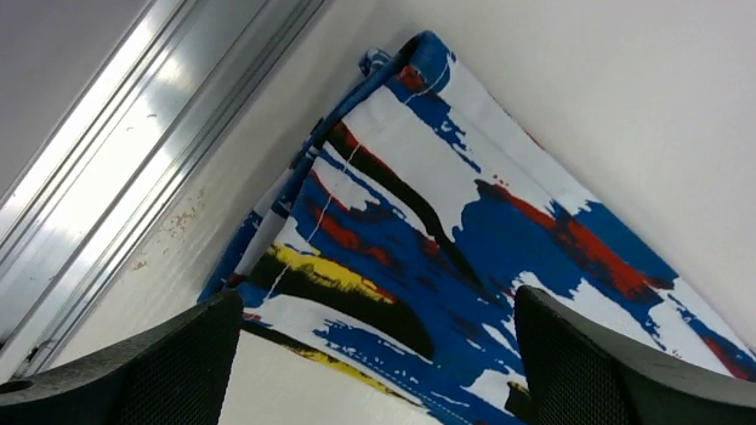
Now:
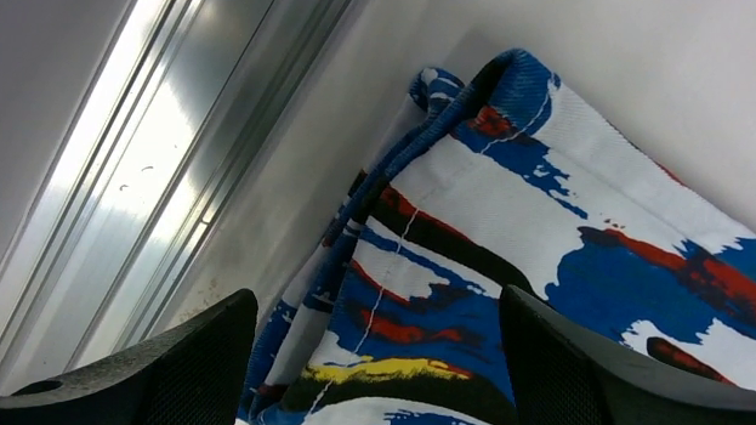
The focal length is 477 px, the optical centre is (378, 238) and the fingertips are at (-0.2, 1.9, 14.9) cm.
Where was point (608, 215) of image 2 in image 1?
[495, 171]
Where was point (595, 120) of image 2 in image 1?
[479, 89]
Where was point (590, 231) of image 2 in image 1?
[483, 184]
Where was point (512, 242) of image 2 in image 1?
[427, 183]
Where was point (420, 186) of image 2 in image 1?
[362, 125]
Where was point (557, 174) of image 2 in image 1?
[457, 130]
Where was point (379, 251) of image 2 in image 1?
[331, 168]
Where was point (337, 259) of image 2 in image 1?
[299, 175]
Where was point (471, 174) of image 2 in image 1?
[397, 120]
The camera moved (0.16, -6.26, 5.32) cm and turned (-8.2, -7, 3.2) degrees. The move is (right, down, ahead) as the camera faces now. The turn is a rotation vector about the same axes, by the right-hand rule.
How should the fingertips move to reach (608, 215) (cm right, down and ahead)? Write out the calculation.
In image 1: (495, 171)
Lens distortion: small
Without the rotation = (495, 171) rotated by (8.2, 7, -3.2) degrees = (558, 87)
Parallax in y = 87 - 215 = -128 px
Pixels from centre = 87 - 238 = -151 px
Depth = (focal length × move down - pixels from centre × move ahead) / parallax = (477 × (-6.26) - (-151) × 5.32) / (-128) = (-2986.02 - (-803.32)) / (-128) = -2182.7 / (-128) = 17.1 cm
Right of the camera = (x - centre x) × depth / focal length = (608 - 378) × 17.1 / 477 = 8.2 cm
Down from the camera = (y - centre y) × depth / focal length = (215 - 238) × 17.1 / 477 = -0.8 cm
From the fingertips = (right, down, depth) - fingertips = (8.2, -0.8, 17.1) - (-0.2, 1.9, 14.9) = (8.4, -2.7, 2.2) cm
Is that point where the fingertips would close? no
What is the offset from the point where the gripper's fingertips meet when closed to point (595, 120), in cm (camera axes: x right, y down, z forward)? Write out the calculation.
In image 1: (479, 89)
Lens distortion: small
Without the rotation = (479, 89) rotated by (8.2, 7, -3.2) degrees = (539, -5)
Parallax in y = -5 - 120 = -125 px
Pixels from centre = -5 - 238 = -243 px
Depth = (focal length × move down - pixels from centre × move ahead) / parallax = (477 × (-6.26) - (-243) × 5.32) / (-125) = (-2986.02 - (-1292.76)) / (-125) = -1693.26 / (-125) = 13.5 cm
Right of the camera = (x - centre x) × depth / focal length = (595 - 378) × 13.5 / 477 = 6.1 cm
Down from the camera = (y - centre y) × depth / focal length = (120 - 238) × 13.5 / 477 = -3.3 cm
From the fingertips = (right, down, depth) - fingertips = (6.1, -3.3, 13.5) - (-0.2, 1.9, 14.9) = (6.3, -5.2, -1.4) cm
Is that point where the fingertips would close? no
